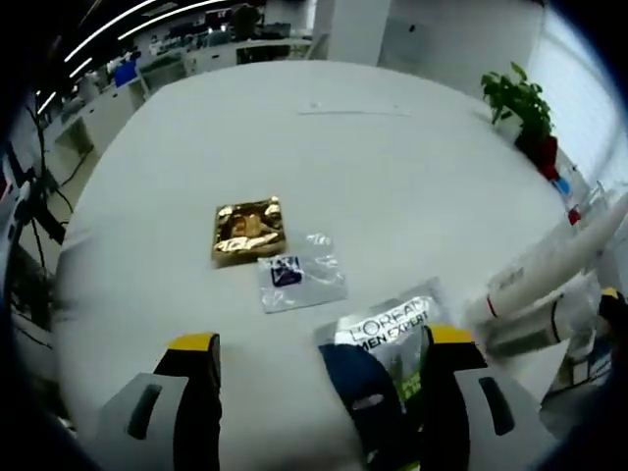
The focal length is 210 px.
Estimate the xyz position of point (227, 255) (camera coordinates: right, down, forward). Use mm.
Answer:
(-77, 18, 163)

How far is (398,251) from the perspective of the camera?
0.592 feet

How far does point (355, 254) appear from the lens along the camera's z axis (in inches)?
6.91

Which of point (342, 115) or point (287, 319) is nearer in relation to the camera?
point (287, 319)

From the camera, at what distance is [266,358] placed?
0.12 metres

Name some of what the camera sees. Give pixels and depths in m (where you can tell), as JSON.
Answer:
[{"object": "shiny gold packet", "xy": [247, 230], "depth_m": 0.176}, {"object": "small clear packet", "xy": [298, 280]}]

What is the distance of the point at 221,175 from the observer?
21.7 cm

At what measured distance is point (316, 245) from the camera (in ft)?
0.58

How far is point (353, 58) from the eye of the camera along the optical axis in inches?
76.44

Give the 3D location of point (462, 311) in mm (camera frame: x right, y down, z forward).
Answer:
(135, 72, 150)

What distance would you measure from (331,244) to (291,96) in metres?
0.35

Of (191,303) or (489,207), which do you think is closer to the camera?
(191,303)

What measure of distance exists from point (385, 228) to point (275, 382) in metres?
0.16

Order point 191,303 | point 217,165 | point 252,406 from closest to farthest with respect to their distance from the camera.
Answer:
point 252,406 < point 191,303 < point 217,165

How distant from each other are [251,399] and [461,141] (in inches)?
21.62

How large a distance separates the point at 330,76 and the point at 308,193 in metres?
0.53

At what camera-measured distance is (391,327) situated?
5.54 inches

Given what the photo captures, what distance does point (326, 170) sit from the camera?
23.3cm
